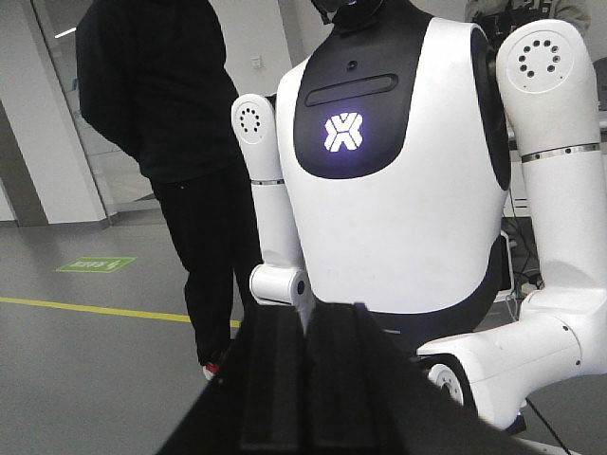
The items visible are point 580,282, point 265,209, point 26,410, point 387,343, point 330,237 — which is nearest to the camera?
point 387,343

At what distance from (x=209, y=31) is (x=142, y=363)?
1.656m

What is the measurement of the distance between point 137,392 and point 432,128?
2.014 meters

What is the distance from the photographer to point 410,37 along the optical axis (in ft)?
1.905

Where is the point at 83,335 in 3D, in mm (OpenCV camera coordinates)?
(-1294, 738, 2811)

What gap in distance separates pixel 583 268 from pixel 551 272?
0.037m

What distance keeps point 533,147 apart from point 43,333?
10.443ft

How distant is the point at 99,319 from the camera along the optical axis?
9.763 feet

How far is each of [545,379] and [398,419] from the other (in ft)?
1.532

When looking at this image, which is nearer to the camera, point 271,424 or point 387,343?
point 271,424

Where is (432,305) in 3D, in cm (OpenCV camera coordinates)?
(16.2, 11.9, 58.9)

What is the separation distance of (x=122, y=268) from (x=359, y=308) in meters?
4.033

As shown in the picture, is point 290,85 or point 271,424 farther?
point 290,85

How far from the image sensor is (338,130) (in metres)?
0.585

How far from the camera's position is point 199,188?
155.9cm

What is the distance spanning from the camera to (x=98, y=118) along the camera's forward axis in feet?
4.393

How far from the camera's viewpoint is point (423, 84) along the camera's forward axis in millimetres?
547

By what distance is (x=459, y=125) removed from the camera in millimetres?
541

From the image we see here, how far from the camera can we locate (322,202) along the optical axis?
2.026 ft

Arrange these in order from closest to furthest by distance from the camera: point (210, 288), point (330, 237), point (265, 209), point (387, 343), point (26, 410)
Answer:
point (387, 343), point (330, 237), point (265, 209), point (210, 288), point (26, 410)

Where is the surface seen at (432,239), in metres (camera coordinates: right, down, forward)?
(0.157, 0.034, 0.569)

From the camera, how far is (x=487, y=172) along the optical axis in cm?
56.5

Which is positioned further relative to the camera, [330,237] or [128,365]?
[128,365]
